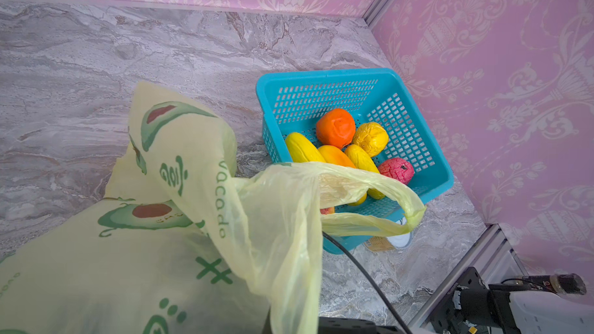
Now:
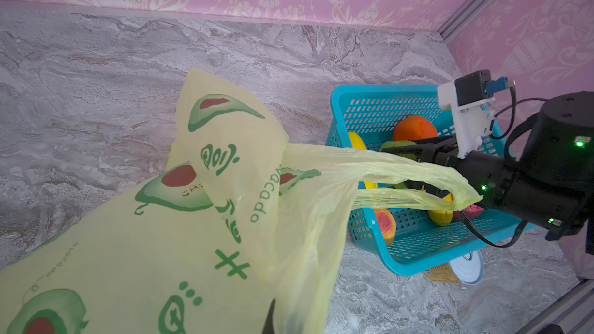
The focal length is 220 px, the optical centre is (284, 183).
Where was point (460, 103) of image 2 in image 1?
moved
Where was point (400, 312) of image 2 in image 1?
[348, 286]
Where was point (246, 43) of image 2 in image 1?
[163, 32]
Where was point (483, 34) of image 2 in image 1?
[400, 19]
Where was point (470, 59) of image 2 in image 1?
[392, 43]
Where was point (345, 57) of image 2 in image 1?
[275, 45]
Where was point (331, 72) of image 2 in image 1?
[261, 60]
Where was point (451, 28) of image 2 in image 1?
[373, 14]
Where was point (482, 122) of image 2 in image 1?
moved
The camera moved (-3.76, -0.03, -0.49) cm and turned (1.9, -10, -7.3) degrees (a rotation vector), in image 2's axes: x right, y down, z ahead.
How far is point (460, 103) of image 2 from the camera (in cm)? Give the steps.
In image 1: it moved, so can't triangulate
Estimated depth ≈ 26.6 cm
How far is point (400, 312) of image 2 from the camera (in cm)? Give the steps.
In image 1: (348, 286)
Lens distortion: small, but non-square pixels can throw off triangulation
Estimated depth ≈ 36.1 cm
